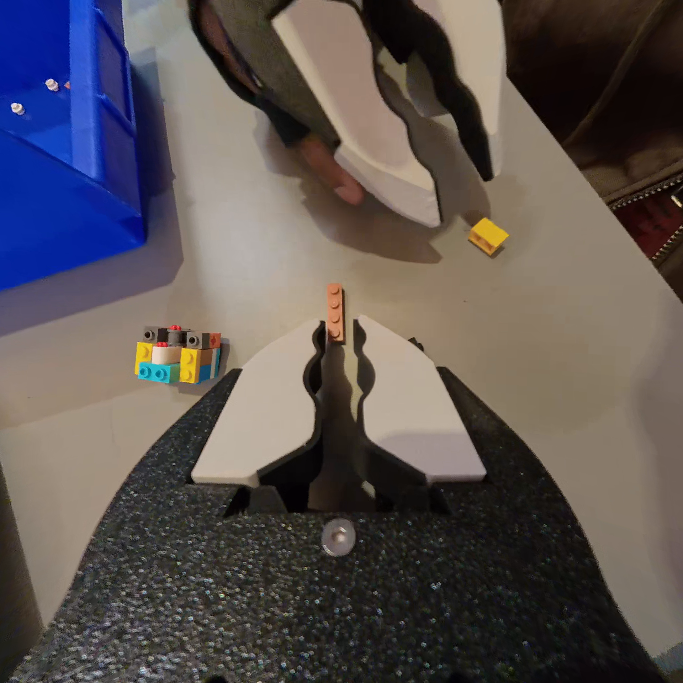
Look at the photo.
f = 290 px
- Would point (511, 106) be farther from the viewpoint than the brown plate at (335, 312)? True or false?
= true
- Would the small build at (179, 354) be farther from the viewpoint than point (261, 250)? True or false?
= false
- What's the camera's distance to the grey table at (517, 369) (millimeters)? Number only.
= 138
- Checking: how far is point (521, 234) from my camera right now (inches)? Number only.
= 6
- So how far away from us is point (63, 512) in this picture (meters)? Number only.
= 0.14
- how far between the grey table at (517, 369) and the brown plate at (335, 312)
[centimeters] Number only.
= 9
